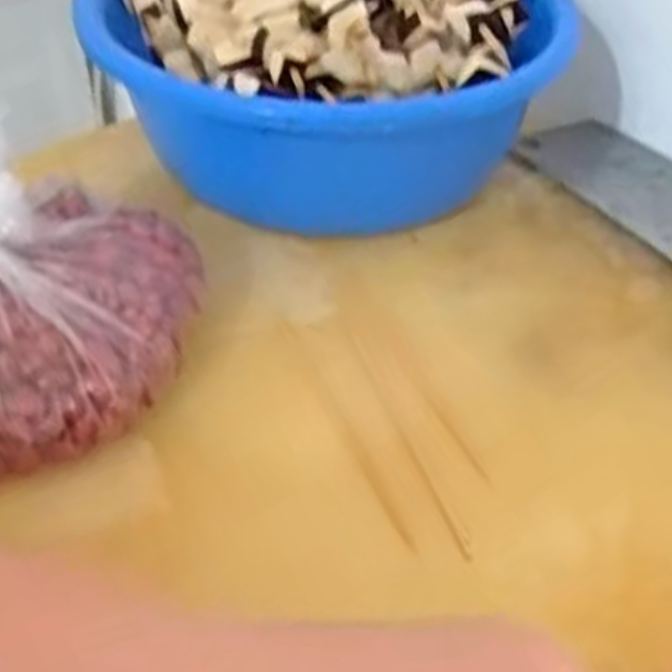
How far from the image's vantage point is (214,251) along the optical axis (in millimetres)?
498

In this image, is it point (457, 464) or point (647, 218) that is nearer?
point (457, 464)

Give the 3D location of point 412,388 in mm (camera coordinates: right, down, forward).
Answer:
(30, 21, 422)

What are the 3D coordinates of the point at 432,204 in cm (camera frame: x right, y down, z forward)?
(4.6, -6.0, 51.4)

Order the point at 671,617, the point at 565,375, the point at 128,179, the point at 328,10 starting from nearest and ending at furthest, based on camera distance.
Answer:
1. the point at 671,617
2. the point at 565,375
3. the point at 328,10
4. the point at 128,179

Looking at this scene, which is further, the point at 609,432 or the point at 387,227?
the point at 387,227

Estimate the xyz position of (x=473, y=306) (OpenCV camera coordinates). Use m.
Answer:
(0.060, -0.012, 0.472)

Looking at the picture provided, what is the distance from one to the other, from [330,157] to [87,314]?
0.126 m

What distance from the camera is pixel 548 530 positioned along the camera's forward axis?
36.3cm

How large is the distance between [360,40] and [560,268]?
0.430ft

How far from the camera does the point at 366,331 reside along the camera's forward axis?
451 millimetres

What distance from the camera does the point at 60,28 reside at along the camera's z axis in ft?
3.520

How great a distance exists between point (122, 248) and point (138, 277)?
0.052 feet

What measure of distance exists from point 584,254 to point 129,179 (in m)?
0.231

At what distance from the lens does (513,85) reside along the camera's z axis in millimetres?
468

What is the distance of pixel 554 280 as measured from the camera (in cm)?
49.0

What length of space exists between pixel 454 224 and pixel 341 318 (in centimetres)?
9.5

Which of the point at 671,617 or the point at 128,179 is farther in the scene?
the point at 128,179

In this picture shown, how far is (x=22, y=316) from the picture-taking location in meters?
0.394

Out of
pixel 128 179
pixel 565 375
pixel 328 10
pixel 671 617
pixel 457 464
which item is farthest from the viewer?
pixel 128 179

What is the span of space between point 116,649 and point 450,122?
309 millimetres

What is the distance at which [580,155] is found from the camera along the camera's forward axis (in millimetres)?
574

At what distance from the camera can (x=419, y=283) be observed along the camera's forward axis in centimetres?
48.5
